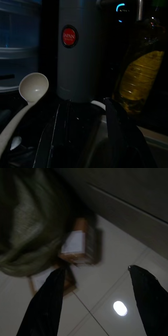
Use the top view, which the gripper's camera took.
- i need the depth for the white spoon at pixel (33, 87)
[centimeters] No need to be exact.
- 34 centimeters
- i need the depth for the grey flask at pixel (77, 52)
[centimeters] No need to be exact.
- 30 centimeters
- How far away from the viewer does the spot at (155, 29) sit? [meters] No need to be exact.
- 0.30 meters
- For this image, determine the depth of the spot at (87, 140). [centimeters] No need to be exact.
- 26 centimeters
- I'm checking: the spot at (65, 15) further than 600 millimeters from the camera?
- no
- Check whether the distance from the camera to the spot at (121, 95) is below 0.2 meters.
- no
